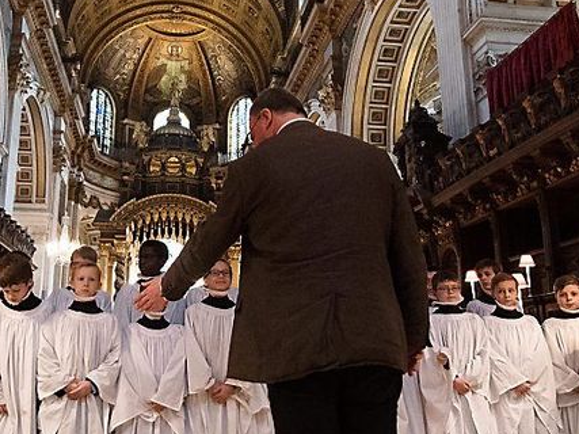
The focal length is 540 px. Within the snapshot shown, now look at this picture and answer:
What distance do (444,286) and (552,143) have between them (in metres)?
4.36

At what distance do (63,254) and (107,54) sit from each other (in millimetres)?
11494

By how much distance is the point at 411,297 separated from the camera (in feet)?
5.87

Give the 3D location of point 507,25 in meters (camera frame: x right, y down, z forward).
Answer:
(3.22, -2.85, 9.53)

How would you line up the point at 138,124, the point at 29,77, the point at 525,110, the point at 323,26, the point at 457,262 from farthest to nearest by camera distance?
the point at 138,124 → the point at 323,26 → the point at 29,77 → the point at 457,262 → the point at 525,110

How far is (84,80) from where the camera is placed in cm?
2333

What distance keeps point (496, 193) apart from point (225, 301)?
6.58 m

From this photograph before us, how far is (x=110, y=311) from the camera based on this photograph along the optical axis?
3282 mm

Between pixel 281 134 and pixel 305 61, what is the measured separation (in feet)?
53.1

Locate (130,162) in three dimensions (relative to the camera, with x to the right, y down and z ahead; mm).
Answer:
(-7305, -2394, 24172)

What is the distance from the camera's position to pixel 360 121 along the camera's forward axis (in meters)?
14.6

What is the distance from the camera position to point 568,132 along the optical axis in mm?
7255

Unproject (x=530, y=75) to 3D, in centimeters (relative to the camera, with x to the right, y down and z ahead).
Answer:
(315, -183, 836)

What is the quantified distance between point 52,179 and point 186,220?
19.8 ft

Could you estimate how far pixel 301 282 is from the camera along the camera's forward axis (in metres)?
1.61

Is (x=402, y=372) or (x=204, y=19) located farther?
(x=204, y=19)

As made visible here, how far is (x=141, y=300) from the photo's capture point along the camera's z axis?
1.78m

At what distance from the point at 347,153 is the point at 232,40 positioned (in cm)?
2434

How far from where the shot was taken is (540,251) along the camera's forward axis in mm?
8824

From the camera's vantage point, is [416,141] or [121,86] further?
[121,86]

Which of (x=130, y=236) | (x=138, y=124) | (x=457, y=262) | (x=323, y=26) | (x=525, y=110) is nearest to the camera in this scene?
(x=525, y=110)

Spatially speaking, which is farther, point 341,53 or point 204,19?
point 204,19

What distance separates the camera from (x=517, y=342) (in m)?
3.93
